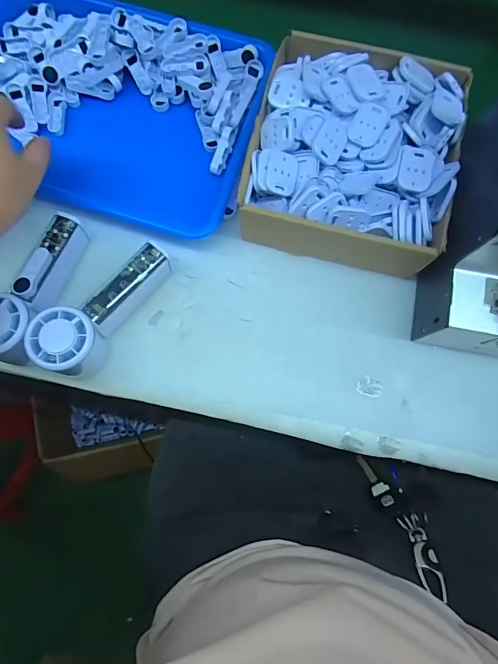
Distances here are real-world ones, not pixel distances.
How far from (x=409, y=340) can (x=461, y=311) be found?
6.0 centimetres

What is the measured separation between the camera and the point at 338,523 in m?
0.411

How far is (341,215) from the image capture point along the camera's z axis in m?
0.355

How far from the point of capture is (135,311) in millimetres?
403

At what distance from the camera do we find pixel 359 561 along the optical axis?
14.26 inches

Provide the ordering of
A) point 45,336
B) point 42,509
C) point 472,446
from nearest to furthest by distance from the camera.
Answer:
point 45,336, point 472,446, point 42,509

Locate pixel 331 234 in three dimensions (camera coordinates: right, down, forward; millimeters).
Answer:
(78, -93, 368)

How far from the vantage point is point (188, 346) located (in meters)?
0.395

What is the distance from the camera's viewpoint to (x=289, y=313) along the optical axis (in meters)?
0.394

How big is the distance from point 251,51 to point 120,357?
1.208 ft

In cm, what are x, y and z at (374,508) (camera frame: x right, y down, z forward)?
(14.3, 20.2, 44.1)

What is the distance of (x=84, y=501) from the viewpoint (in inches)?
34.99

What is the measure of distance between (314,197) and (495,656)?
1.506ft

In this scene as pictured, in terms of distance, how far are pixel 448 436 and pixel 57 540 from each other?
2.791ft

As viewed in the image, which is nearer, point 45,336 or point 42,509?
point 45,336

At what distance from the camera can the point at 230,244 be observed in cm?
41.8

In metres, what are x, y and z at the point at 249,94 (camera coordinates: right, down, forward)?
(0.001, -0.261, 0.426)

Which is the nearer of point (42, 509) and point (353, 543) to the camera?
point (353, 543)

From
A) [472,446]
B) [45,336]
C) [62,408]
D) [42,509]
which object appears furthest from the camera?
[62,408]

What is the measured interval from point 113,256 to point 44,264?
71 millimetres

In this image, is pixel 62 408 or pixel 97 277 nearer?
pixel 97 277

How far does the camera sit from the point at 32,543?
83.5 centimetres

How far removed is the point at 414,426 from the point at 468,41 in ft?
2.799
